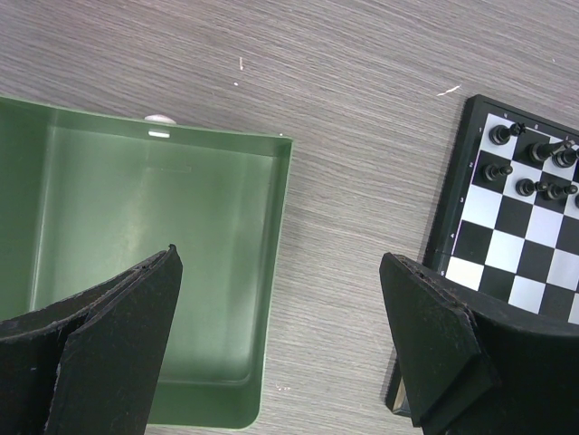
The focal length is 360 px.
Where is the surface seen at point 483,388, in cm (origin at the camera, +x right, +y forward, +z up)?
(4.1, 7.5, -3.6)

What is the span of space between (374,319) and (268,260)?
0.352 ft

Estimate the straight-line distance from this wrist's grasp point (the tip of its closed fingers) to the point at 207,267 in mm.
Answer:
153

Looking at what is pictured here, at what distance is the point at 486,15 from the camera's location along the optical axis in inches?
12.68

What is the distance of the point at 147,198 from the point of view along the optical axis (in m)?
0.280

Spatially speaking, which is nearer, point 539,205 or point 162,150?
point 162,150

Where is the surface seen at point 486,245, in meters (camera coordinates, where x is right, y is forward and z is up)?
(0.170, 0.305, -0.022)

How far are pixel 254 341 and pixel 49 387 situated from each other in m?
0.234

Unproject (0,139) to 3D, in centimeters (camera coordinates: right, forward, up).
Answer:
(-18.2, 22.0, 5.0)

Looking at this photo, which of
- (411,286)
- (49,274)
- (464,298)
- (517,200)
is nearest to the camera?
(464,298)

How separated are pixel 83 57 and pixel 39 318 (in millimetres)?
266

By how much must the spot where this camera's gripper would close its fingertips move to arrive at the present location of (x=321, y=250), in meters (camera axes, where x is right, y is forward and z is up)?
(0.030, 0.152, -0.008)

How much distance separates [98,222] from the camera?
27.5 cm

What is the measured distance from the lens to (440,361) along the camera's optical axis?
9.5 centimetres

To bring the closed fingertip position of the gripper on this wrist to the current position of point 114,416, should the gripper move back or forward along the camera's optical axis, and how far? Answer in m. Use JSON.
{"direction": "back", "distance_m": 0.058}

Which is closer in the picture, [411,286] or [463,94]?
[411,286]

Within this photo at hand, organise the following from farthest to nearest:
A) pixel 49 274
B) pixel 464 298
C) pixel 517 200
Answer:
1. pixel 517 200
2. pixel 49 274
3. pixel 464 298

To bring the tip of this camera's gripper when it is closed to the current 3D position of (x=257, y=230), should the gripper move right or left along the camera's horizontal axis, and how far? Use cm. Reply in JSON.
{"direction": "left", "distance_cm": 2.4}

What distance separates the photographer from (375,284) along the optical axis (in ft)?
1.011

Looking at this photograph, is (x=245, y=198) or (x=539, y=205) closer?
(x=245, y=198)

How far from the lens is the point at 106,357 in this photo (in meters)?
0.087

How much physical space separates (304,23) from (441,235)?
0.214 metres

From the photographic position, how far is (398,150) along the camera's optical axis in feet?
1.019

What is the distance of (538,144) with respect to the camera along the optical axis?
0.309 m

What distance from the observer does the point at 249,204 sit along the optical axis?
0.292 metres

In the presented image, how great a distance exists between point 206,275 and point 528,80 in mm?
342
